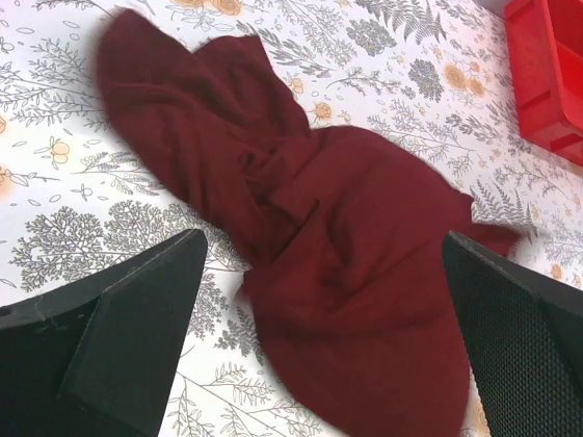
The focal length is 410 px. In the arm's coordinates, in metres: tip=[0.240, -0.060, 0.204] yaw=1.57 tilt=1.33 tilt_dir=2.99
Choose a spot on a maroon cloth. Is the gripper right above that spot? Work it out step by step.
Maroon cloth: at (338, 217)
Going straight down, the gripper lands at: (193, 303)
Offset right in the image ≈ 0.091 m
Offset up in the image ≈ 0.065 m
Image right, in the arm's axes = (cos(yaw), sin(yaw)) = (cos(1.57), sin(1.57)) = (0.001, 1.000)
Image up, in the arm's axes = (-sin(yaw), cos(yaw)) = (-1.000, 0.001)
Move = offset right × image right + offset up × image up = 0.091 × (0.001, 1.000) + 0.065 × (-1.000, 0.001) = (-0.065, 0.091) m
Goal = tip + move = (0.240, -0.060) + (-0.065, 0.091) = (0.175, 0.031) m
Length of the move = √((-0.065)² + 0.091²) = 0.112 m
Lined up (within 0.02 m)? 0.112 ≥ 0.02, so no
